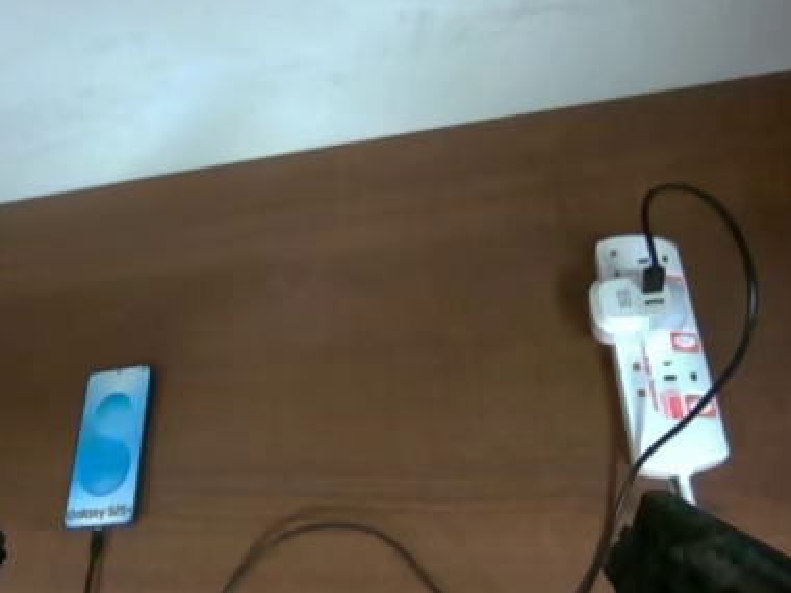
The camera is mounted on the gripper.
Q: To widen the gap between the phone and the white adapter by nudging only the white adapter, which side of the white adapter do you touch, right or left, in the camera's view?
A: left
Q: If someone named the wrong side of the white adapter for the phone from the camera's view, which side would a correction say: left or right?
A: left
